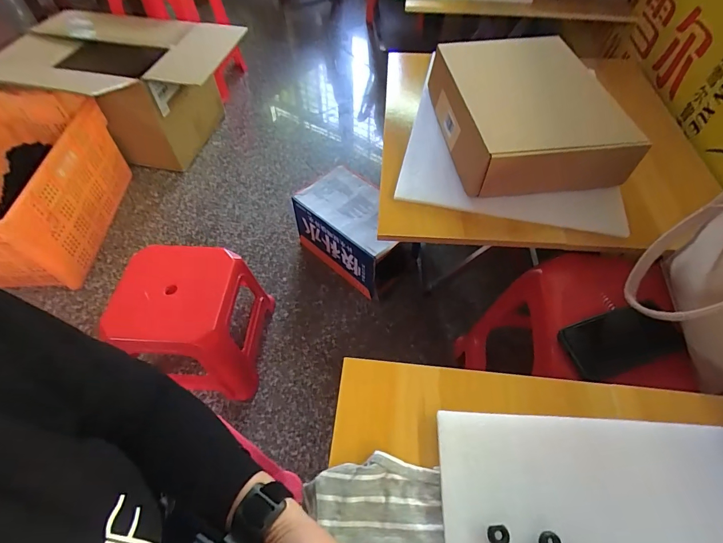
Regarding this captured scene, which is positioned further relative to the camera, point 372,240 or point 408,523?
point 372,240

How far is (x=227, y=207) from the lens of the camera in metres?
1.365

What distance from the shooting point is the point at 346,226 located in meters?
1.045

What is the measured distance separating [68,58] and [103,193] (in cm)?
46.8

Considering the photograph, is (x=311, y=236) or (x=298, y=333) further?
(x=311, y=236)

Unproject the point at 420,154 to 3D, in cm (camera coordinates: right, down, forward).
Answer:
(11.1, -21.8, 70.1)

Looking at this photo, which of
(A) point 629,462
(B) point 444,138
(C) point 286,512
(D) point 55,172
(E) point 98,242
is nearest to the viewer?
(C) point 286,512

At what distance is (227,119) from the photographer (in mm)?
1685

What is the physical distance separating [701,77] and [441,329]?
80.9 cm

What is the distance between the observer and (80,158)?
1.209 meters

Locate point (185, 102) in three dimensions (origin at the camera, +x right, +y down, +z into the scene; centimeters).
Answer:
(-60.0, -57.5, 127.4)

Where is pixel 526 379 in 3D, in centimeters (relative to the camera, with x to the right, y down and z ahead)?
(18.1, 11.8, 41.0)

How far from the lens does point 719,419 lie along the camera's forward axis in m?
0.389

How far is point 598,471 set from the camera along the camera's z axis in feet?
1.153

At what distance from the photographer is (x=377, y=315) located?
1.085 m

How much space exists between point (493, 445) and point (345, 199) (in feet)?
2.789

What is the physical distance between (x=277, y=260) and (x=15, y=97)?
3.464 feet

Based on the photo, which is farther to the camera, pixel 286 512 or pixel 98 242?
pixel 98 242

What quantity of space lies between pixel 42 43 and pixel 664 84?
1.922 meters

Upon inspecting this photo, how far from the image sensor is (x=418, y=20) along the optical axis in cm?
211.5

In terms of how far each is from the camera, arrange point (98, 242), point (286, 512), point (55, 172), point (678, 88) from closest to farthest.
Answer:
point (286, 512)
point (678, 88)
point (55, 172)
point (98, 242)

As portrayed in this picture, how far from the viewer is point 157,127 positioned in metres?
1.368

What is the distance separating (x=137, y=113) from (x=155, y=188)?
0.276 m
